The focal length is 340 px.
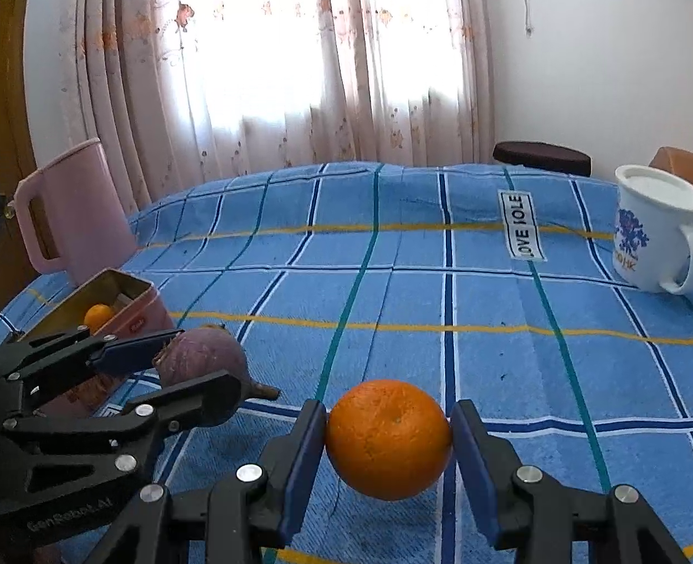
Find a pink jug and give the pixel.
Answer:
(72, 203)

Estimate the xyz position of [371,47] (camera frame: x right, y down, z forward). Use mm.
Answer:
(79, -1108, 1320)

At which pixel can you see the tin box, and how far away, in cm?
[122,292], 33.6 cm

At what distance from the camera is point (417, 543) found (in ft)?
0.346

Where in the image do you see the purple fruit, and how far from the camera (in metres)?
[205, 351], 0.144 metres

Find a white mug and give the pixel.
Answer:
(654,225)

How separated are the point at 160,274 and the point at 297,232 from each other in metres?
0.184

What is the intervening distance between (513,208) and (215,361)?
1.026 ft

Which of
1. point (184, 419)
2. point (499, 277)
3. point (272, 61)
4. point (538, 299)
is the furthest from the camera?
point (272, 61)

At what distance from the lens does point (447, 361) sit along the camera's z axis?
193 millimetres

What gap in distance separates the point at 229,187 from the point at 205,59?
848 mm

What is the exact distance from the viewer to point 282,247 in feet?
1.232

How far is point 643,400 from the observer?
0.132m

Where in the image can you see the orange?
(388, 437)

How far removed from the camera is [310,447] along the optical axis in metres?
0.092

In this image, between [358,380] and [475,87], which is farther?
[475,87]

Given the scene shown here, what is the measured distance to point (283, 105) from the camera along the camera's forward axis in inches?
47.83

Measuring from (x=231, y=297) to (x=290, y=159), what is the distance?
113.7cm

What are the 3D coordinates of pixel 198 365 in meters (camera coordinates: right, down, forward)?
(-0.067, 0.035, 0.139)

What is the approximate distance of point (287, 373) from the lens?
20.9cm

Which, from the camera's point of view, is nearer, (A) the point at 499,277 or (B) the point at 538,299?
(B) the point at 538,299

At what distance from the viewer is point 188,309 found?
298 mm
